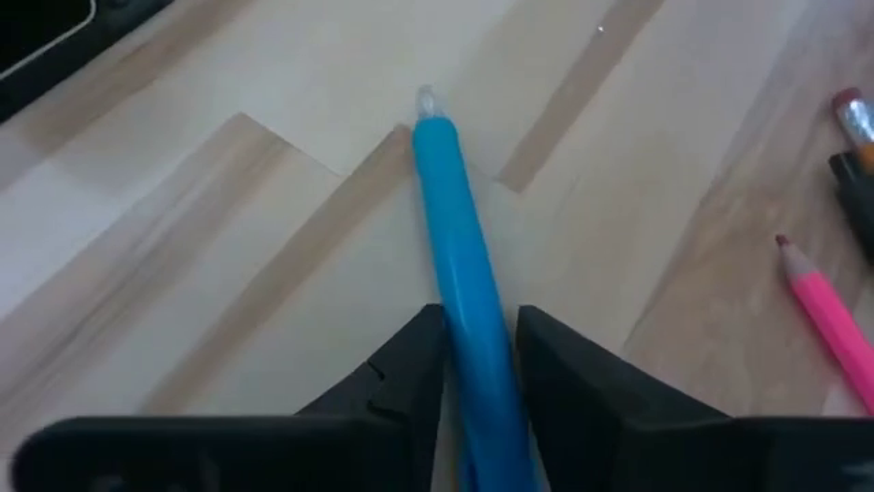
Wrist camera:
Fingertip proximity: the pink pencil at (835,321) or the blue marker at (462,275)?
The blue marker.

